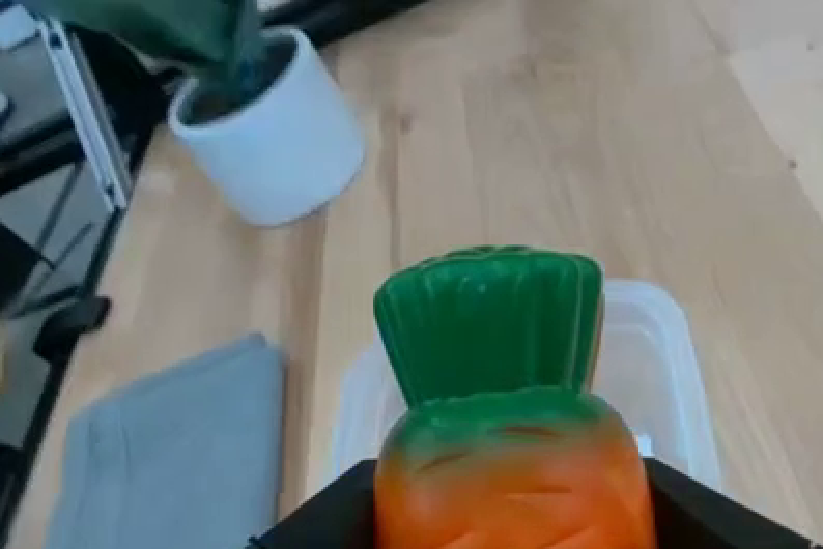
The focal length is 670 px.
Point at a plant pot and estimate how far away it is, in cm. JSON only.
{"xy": [280, 150], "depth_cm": 38.2}
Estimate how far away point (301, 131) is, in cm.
38.3
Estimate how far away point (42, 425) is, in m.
0.401
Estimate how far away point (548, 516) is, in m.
0.082
